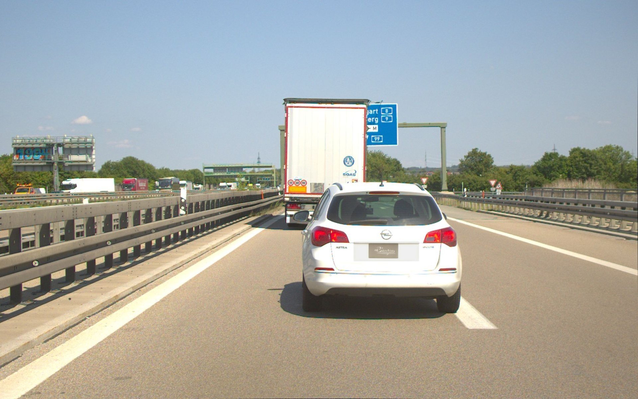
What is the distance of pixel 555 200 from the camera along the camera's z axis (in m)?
46.6

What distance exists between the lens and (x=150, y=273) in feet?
56.8

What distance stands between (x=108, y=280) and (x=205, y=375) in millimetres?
7483

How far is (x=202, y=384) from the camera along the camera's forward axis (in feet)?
28.1

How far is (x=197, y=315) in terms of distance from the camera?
12.6 m

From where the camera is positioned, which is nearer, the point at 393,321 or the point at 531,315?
the point at 393,321

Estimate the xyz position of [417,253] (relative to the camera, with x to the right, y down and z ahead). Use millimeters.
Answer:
(1014, 586, 11523)

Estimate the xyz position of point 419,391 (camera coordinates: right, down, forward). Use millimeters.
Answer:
(740, 1405, 8210)

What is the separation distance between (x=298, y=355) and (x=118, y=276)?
742 centimetres

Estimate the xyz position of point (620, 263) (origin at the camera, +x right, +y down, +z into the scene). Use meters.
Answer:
(5.63, 1.25, 21.09)

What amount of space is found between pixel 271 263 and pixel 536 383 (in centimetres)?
1194

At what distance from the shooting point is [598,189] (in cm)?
4273

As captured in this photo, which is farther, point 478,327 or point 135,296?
point 135,296

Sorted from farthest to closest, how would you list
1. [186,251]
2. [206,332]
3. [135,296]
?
1. [186,251]
2. [135,296]
3. [206,332]

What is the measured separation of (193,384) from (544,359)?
313 centimetres

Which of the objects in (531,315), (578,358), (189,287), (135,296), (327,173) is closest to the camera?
(578,358)

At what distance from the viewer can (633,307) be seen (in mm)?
13872

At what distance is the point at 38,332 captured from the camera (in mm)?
10610

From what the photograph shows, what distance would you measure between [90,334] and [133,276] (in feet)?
18.3

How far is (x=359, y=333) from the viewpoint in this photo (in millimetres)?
11319

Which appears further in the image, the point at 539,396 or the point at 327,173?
the point at 327,173

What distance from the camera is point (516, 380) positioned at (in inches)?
342

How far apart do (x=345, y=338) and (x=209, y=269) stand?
8.50m
